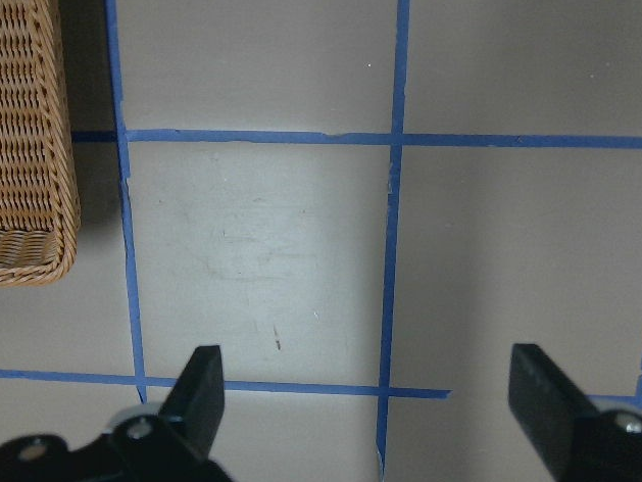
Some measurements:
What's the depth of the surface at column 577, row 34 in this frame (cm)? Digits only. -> 38.8
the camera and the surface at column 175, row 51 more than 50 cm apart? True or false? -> false
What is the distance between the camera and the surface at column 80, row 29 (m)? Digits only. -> 0.414
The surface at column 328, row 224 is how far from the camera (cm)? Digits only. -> 43.0
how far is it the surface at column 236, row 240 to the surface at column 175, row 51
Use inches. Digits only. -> 6.8
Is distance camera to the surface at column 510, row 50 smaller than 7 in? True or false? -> false
